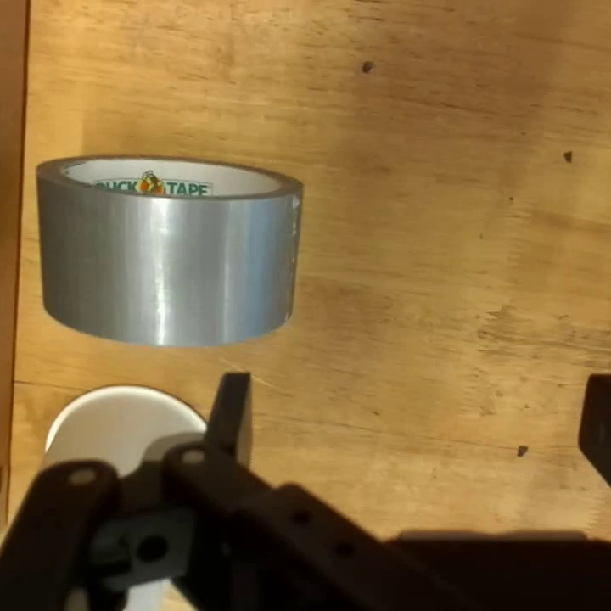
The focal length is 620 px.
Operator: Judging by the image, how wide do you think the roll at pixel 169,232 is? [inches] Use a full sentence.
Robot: The true width of the roll at pixel 169,232 is 3.3 in.
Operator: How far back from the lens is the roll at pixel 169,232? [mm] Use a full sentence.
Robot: In this image, the depth of the roll at pixel 169,232 is roughly 181 mm.
